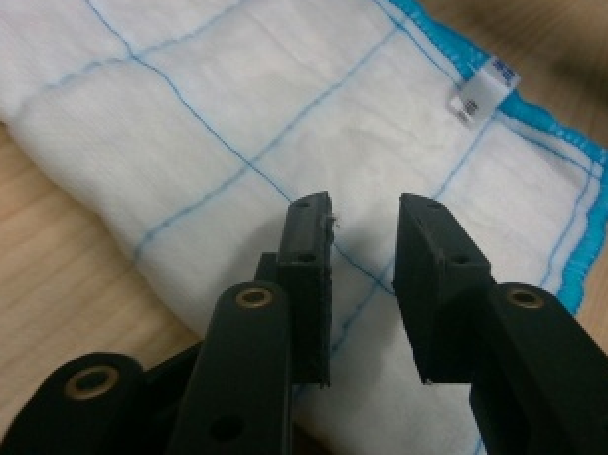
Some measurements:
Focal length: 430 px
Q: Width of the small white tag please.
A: 1.3 centimeters
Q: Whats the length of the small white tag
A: 2.3 centimeters
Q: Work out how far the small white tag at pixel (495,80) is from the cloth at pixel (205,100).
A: 9.5 centimeters
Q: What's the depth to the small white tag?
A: 14.5 centimeters
